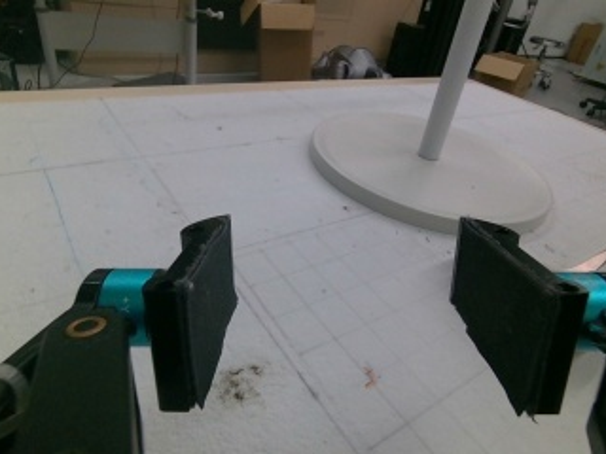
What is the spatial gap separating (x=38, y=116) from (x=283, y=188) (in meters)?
0.220

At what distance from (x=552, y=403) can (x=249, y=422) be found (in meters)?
0.114

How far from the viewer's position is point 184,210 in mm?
262

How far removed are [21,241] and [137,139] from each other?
142mm

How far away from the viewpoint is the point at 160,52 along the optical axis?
6.510ft

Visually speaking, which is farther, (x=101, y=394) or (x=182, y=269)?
(x=182, y=269)

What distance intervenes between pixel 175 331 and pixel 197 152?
0.277 m

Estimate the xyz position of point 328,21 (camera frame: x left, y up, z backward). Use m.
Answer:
(-0.185, 1.492, -2.972)

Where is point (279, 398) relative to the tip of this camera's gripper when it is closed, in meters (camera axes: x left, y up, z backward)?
(0.020, -0.061, -0.051)

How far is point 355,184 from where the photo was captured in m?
0.301

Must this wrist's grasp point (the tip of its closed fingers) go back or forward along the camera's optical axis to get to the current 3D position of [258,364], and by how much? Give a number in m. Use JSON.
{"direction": "forward", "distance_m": 0.063}

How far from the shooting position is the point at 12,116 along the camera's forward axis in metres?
0.335

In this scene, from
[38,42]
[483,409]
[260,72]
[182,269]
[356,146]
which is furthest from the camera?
[260,72]

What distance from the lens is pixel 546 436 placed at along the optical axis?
168mm

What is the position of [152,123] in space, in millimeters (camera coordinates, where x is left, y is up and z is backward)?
(133, 91, -362)

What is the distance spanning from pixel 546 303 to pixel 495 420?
5.11 inches

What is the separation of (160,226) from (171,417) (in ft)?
0.401

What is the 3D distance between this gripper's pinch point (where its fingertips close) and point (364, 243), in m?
0.150

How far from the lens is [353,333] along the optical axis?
0.198 m

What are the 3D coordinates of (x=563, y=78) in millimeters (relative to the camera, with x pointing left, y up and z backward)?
(-2818, 1610, -4401)

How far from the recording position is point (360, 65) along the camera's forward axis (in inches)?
103.31

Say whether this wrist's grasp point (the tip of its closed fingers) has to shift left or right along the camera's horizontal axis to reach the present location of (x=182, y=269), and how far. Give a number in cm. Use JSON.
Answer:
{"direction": "left", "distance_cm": 3.2}

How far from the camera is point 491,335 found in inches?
3.38

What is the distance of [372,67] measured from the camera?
2650 millimetres

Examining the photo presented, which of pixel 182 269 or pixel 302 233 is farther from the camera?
pixel 302 233

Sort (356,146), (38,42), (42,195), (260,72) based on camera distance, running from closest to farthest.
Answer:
(42,195) → (356,146) → (38,42) → (260,72)

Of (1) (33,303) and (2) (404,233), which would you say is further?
(2) (404,233)
